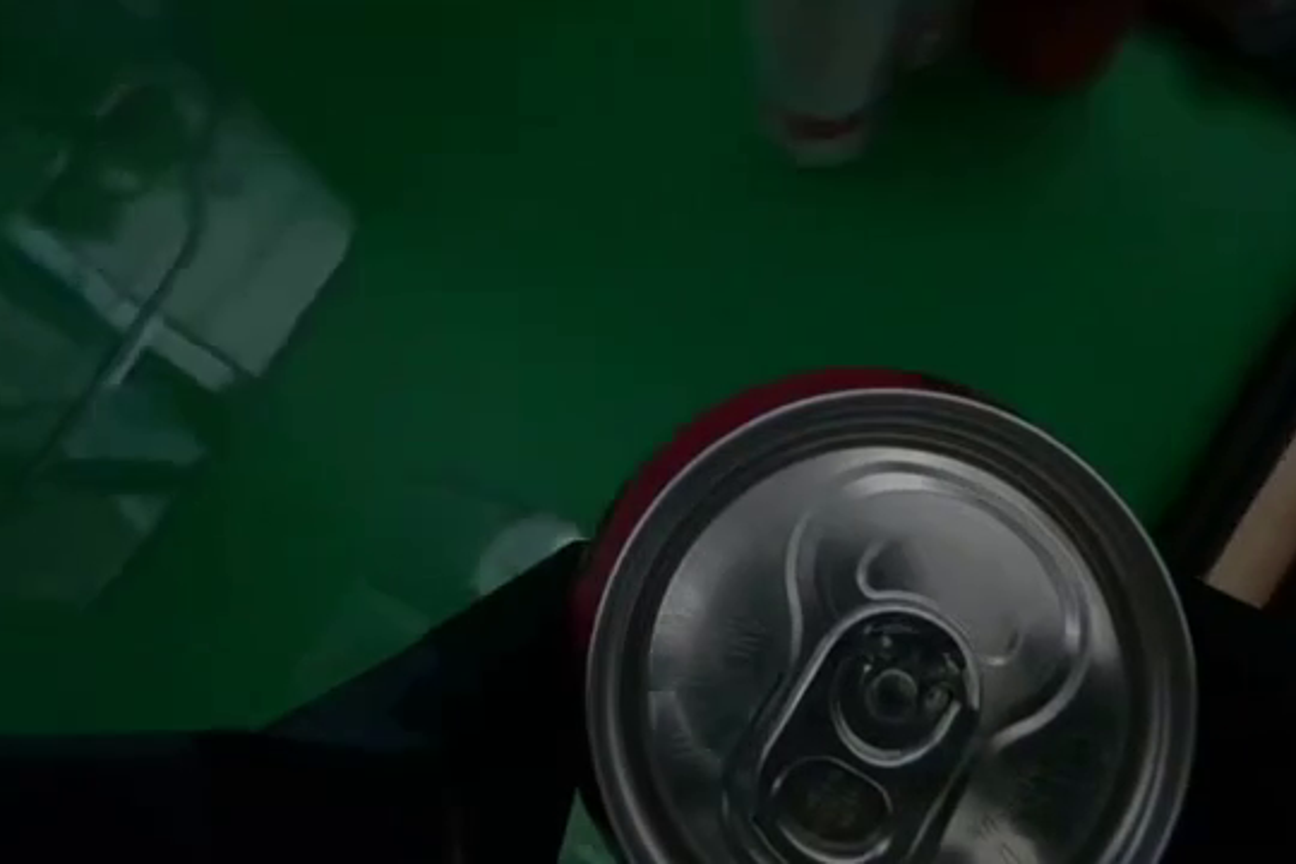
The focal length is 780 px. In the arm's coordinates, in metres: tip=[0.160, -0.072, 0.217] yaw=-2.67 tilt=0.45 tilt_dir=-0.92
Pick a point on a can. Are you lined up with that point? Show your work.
Can: pixel (889, 637)
Spot straight below the gripper: (829, 568)
Error right in the image ≈ 0.004 m
Error up in the image ≈ -0.002 m
Image right, in the arm's axes = (cos(yaw), sin(yaw)) = (cos(-2.67), sin(-2.67)) = (-0.891, -0.454)
Image up, in the arm's axes = (-sin(yaw), cos(yaw)) = (0.454, -0.891)
Move = error right * image right + error up * image up = 0.004 * (-0.891, -0.454) + (-0.002) * (0.454, -0.891) = (-0.004, 0.000) m
Target = tip + move = (0.160, -0.072) + (-0.004, 0.000) = (0.156, -0.072) m
Length of the move = sqrt((-0.004)^2 + 0.000^2) = 0.004 m
Lined up (within 0.02 m)? 0.004 < 0.02, so yes
